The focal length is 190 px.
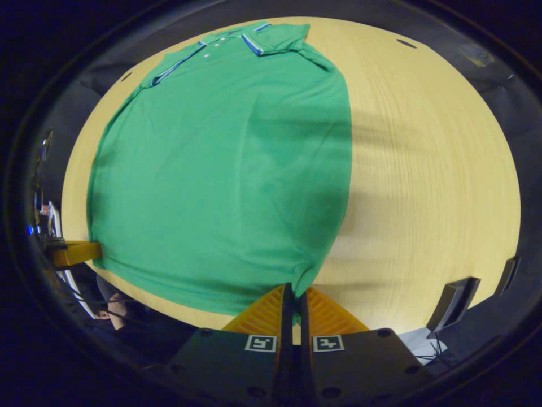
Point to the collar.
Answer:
(253, 29)

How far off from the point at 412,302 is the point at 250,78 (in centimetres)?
31.6

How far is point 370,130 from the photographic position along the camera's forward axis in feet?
0.439

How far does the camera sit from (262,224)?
14.0 centimetres

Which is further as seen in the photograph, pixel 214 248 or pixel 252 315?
pixel 214 248

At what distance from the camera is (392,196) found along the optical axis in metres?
0.125

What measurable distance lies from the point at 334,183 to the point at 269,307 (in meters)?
0.112

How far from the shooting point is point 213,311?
0.475 ft

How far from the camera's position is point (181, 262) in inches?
5.95

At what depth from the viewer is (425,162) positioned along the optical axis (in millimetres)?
120

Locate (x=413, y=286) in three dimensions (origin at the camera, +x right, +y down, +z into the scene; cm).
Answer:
(12.8, 8.8, 11.1)

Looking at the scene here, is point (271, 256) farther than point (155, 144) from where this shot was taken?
No

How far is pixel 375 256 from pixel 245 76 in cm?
24.6

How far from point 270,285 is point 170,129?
8.15 inches

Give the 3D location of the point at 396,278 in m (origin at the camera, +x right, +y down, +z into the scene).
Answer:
(0.107, 0.074, 0.116)

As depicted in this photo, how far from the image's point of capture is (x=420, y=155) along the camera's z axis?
0.122 m

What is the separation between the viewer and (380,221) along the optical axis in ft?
0.412

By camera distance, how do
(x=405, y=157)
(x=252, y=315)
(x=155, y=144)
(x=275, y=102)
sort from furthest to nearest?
(x=155, y=144) > (x=275, y=102) > (x=405, y=157) > (x=252, y=315)
